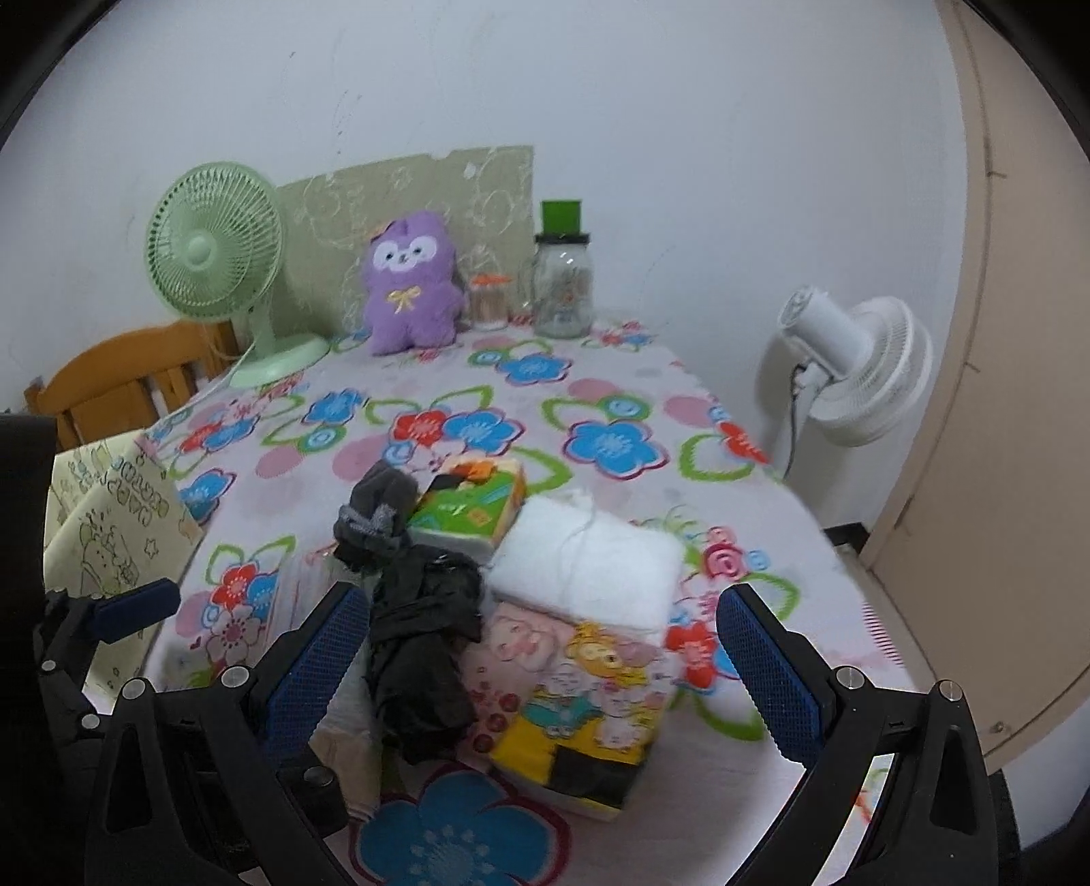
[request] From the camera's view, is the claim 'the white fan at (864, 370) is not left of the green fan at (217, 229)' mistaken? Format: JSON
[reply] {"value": "no"}
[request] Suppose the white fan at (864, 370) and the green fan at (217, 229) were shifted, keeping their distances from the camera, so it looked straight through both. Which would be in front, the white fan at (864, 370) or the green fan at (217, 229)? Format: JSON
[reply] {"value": "the green fan"}
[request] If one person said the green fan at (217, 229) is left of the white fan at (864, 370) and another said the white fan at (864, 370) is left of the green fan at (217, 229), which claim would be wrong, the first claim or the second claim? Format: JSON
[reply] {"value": "the second claim"}
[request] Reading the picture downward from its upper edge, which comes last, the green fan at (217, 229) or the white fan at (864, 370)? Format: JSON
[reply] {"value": "the white fan"}
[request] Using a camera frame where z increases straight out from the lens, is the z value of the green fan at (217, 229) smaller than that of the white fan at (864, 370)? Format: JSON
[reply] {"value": "yes"}
